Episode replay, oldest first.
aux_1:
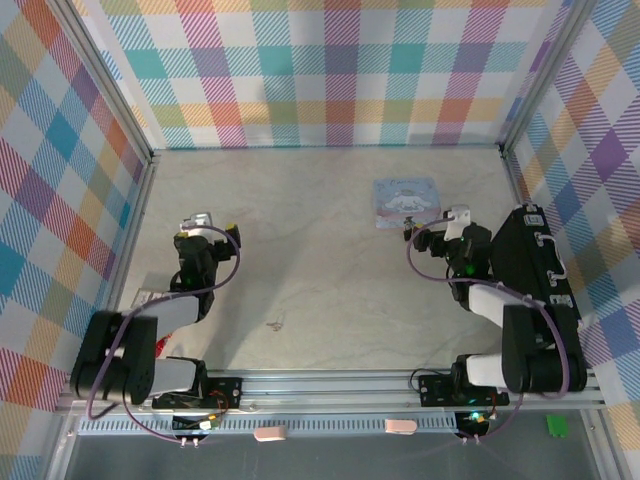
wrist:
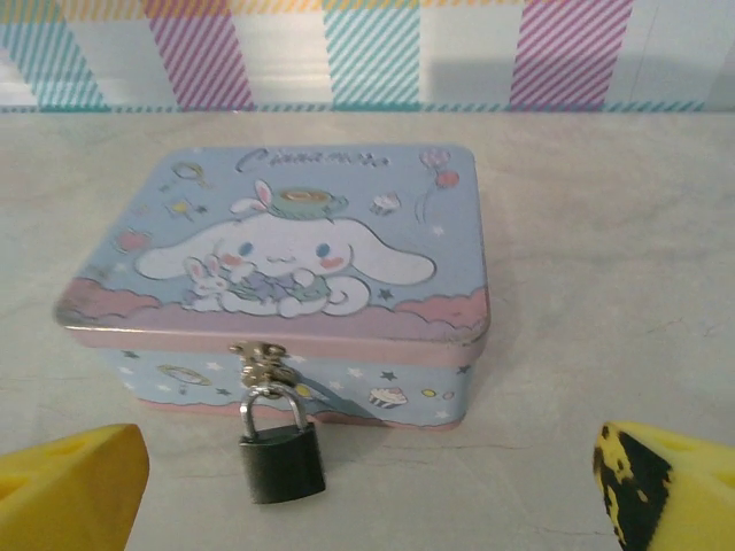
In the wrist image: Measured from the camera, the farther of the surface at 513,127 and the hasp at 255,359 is the surface at 513,127.
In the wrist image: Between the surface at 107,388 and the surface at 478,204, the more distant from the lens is the surface at 107,388.
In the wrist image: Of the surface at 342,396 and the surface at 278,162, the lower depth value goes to the surface at 342,396.
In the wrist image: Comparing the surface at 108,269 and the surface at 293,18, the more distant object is the surface at 293,18.
